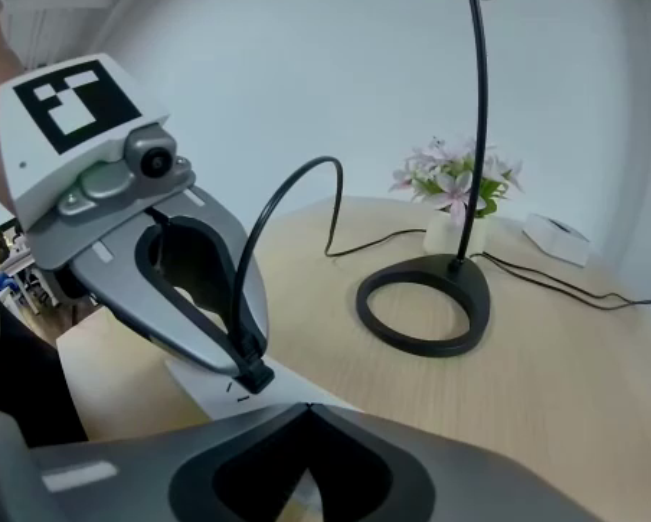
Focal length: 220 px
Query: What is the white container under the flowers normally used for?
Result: Holding flowers or plants
Query: Give me the range from the camera to the spot located at 215,384. No need to be exact.
Result: 11 cm.
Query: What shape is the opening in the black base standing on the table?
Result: Round, like an oval
Query: Need the closer of the small black plug located at 255,372 and the spot at 442,369 to the camera.
Result: The small black plug located at 255,372.
Query: Which of the spot at 268,270 and the spot at 114,234 is at the greater distance from the camera?
Result: The spot at 268,270.
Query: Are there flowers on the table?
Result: Yes, there are flowers on the table.
